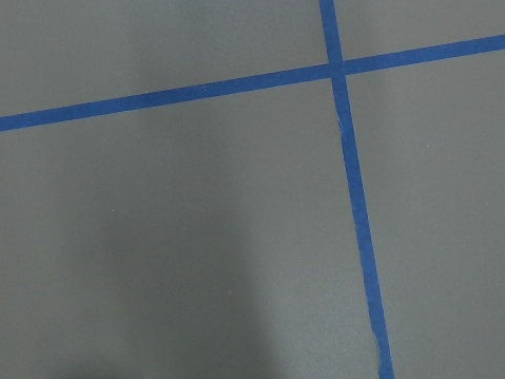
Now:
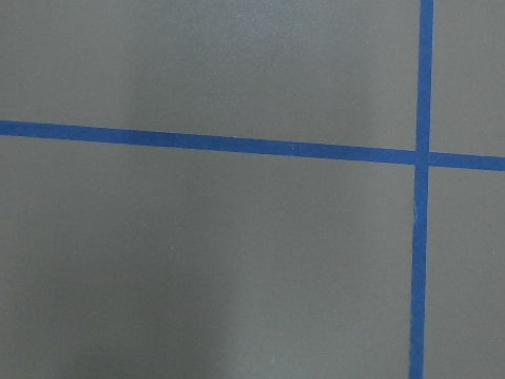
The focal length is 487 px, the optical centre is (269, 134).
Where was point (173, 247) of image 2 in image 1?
[117, 207]
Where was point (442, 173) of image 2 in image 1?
[357, 79]
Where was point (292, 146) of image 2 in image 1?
[206, 87]
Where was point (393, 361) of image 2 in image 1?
[346, 268]
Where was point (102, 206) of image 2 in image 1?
[44, 184]
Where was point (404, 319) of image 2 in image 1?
[349, 227]
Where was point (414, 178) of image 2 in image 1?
[333, 90]
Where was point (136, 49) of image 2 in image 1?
[37, 30]
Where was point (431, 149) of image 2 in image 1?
[345, 58]
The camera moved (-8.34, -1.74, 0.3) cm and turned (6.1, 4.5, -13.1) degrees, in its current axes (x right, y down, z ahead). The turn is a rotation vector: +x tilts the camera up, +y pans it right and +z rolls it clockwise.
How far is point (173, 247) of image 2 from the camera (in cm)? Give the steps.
Same point in image 1: (117, 207)
Lens distortion: small
With the camera's turn undone = (117, 207) rotated by (-6.1, -4.5, 13.1) degrees = (51, 221)
Shift in x = 51 − 173 = -122 px
Pixels from centre = 51 − 269 = -218 px
Depth = (focal length × move right − pixels from centre × move ahead) ÷ shift = (487 × (-8.34) − (-218) × 0.3) ÷ (-122) = (-4061.58 − (-65.4)) ÷ (-122) = -3996.18 ÷ (-122) = 32.8 cm
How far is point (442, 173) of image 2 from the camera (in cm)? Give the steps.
Same point in image 1: (357, 79)
Lens distortion: small
With the camera's turn undone = (357, 79) rotated by (-6.1, -4.5, 13.1) degrees = (322, 148)
Shift in x = 322 − 442 = -120 px
Pixels from centre = 322 − 269 = 53 px
Depth = (focal length × move right − pixels from centre × move ahead) ÷ shift = (487 × (-8.34) − 53 × 0.3) ÷ (-120) = (-4061.58 − 15.9) ÷ (-120) = -4077.48 ÷ (-120) = 34.0 cm
